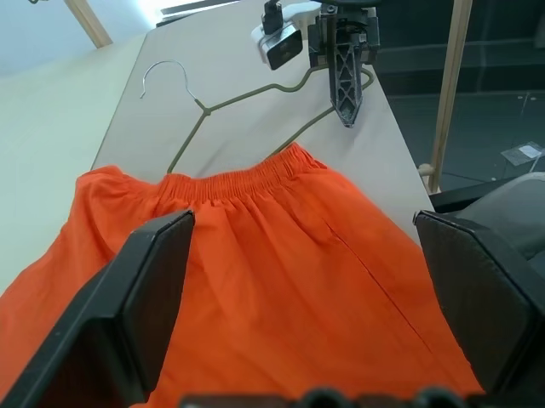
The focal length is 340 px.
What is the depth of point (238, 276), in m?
0.252
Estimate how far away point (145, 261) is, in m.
0.070
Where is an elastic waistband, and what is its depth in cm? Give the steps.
Location: (292, 161)
Edge pixels: (162, 196), (313, 158)
Size in the image = sqrt((313 - 162)^2 + (196 - 158)^2) = 156 px
Real size: about 14.2 cm
Depth = focal length * real size / size in the image = 340 * 14.2 / 156 = 30.9 cm
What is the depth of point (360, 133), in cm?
34.6
